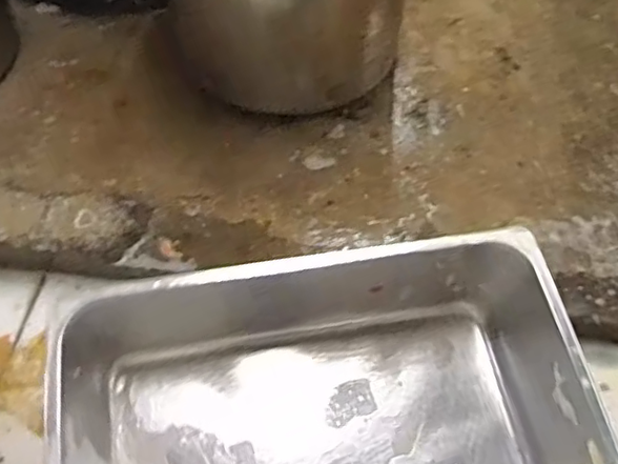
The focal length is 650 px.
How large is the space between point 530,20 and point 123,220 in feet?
2.718

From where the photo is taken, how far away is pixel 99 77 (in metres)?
1.077

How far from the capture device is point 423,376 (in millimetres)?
805

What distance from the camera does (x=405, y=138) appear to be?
3.313ft

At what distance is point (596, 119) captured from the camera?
104.7 centimetres

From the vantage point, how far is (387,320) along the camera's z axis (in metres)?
0.818

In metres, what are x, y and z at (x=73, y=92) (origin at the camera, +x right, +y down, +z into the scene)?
(-0.391, -0.232, 1.057)

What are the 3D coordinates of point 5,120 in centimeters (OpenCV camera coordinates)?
(-48.3, -17.8, 101.5)

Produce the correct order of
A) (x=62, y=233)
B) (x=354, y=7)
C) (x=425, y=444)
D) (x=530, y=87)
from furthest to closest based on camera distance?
1. (x=530, y=87)
2. (x=354, y=7)
3. (x=62, y=233)
4. (x=425, y=444)

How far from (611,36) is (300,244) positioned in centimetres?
72.9

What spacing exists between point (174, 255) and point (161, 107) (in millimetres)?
285

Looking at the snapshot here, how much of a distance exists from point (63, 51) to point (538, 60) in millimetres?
829

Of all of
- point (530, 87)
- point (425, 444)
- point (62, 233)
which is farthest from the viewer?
point (530, 87)

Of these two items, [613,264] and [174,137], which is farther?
[174,137]

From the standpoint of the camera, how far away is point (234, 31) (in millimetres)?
912

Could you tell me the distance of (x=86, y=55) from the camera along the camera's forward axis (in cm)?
111.3

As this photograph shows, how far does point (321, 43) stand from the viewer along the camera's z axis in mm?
948

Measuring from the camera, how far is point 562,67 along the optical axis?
112.1 cm

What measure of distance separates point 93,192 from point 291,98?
0.318m

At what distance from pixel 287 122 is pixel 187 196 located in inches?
8.14

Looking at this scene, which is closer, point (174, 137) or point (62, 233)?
point (62, 233)

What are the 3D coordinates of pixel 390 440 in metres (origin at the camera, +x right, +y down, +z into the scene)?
(0.094, 0.242, 0.776)

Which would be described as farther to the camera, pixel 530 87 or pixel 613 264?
pixel 530 87
